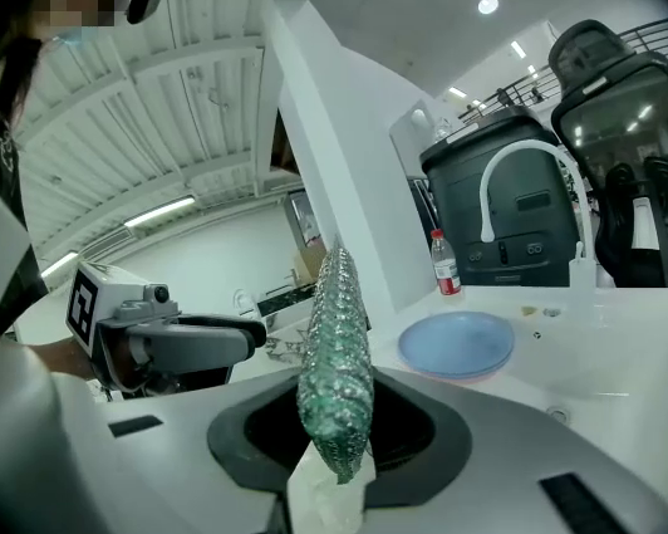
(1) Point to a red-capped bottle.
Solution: 445,264
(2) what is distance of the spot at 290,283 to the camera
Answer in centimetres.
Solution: 205.4 cm
